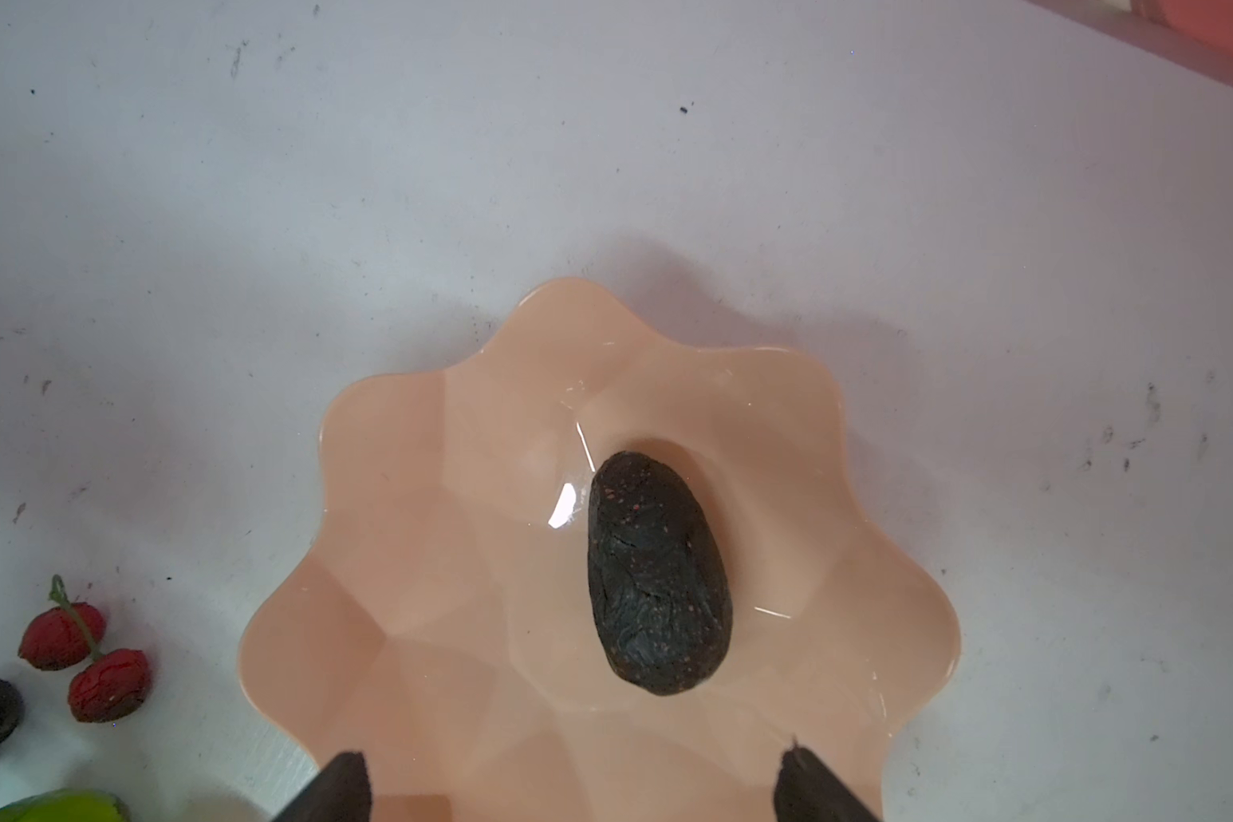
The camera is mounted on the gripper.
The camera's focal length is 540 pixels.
[request] How far should the jaws open to grab the dark wrinkled avocado near (659,590) (centimeters)?
[reply] 5.2 cm
[request] Order the fruit bowl and the dark wrinkled avocado near (659,590) by distance to the camera: which is closest?
[reply] The dark wrinkled avocado
